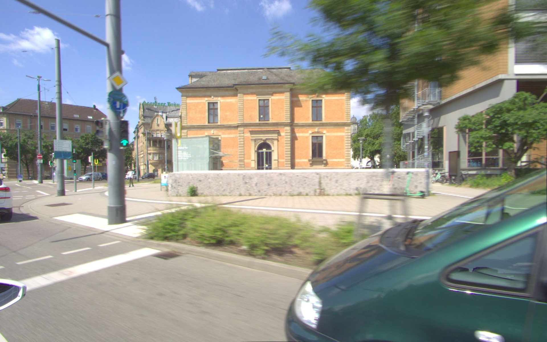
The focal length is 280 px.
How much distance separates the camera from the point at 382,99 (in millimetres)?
4716

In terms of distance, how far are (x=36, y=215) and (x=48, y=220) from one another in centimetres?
196

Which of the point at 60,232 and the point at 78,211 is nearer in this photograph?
the point at 60,232

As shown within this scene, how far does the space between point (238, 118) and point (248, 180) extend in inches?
752

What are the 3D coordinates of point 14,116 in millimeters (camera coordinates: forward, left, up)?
(68021, 62979, 13917)

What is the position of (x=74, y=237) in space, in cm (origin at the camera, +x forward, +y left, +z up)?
(698, 498, -146)

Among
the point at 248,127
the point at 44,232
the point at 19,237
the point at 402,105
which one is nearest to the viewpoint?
the point at 402,105

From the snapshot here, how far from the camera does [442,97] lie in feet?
14.9

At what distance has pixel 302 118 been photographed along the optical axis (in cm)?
3278

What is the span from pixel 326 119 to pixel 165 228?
2852 centimetres

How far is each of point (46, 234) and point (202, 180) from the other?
29.5ft

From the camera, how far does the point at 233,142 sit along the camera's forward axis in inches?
1310

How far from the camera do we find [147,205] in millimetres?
12443

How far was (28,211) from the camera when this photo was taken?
1200 cm

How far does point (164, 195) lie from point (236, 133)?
1772 cm

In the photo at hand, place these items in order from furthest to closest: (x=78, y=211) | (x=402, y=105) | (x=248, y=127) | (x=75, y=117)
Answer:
1. (x=75, y=117)
2. (x=248, y=127)
3. (x=78, y=211)
4. (x=402, y=105)

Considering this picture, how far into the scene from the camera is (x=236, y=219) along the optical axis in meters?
5.73

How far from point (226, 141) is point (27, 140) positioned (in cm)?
5559

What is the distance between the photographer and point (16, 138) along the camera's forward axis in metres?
60.7

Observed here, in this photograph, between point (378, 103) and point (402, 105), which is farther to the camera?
point (402, 105)

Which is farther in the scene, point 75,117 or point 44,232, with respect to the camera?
point 75,117

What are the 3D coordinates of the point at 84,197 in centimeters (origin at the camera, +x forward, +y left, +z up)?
(1674, 1135, -124)

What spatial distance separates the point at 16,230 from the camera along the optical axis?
7.87 meters
